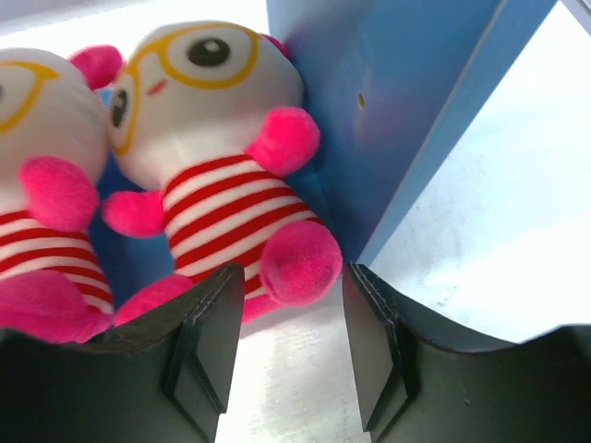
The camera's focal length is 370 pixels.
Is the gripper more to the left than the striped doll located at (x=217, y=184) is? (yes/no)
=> No
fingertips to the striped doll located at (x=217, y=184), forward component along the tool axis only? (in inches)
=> About 1.9 in
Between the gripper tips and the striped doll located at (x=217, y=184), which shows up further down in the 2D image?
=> The gripper tips
